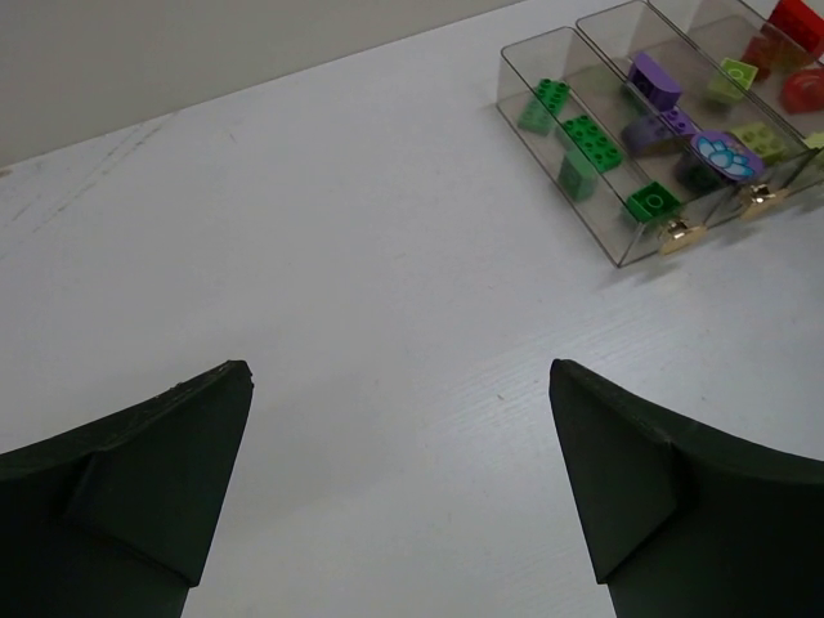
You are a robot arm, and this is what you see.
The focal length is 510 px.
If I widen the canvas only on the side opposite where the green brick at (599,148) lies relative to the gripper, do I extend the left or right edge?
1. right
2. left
2
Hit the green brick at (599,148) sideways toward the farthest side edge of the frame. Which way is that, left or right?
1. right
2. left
2
